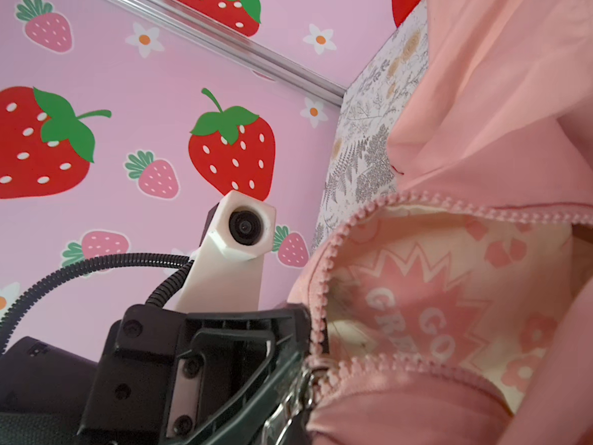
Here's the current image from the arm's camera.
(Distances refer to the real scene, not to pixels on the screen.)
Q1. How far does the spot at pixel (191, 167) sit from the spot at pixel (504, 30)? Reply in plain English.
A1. About 545mm, straight-line.

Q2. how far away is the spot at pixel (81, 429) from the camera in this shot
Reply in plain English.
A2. Its depth is about 121mm.

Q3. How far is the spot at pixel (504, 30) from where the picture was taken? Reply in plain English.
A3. Looks like 237mm.

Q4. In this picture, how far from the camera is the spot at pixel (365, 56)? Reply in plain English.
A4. Somewhere near 665mm.

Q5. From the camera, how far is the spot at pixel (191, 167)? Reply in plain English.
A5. Roughly 661mm.

